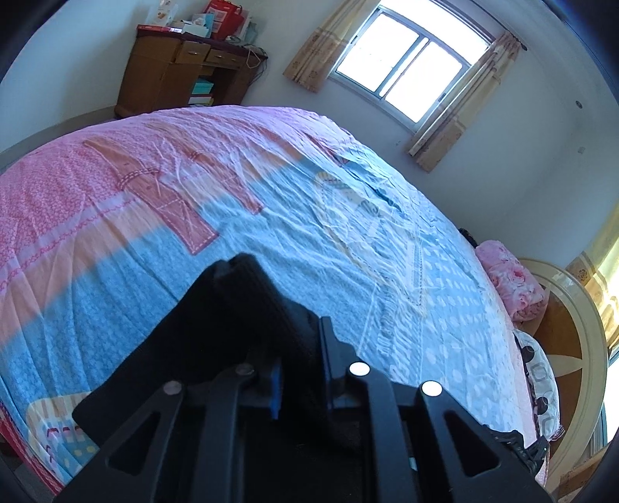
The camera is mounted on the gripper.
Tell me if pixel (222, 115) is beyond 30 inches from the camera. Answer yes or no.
no

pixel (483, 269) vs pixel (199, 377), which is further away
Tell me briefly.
Pixel (483, 269) sits farther back.

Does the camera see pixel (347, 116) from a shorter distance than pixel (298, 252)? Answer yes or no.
no

